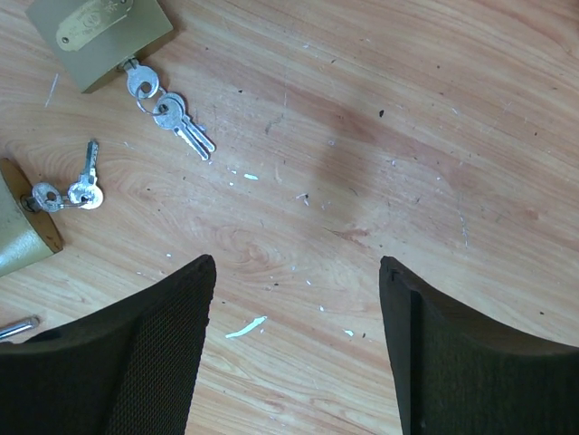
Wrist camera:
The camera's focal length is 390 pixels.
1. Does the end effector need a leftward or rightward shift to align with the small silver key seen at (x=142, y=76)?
left
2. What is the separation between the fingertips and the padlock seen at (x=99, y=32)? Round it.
~7 inches
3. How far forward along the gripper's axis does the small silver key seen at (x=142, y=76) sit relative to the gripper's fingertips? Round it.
~5 inches
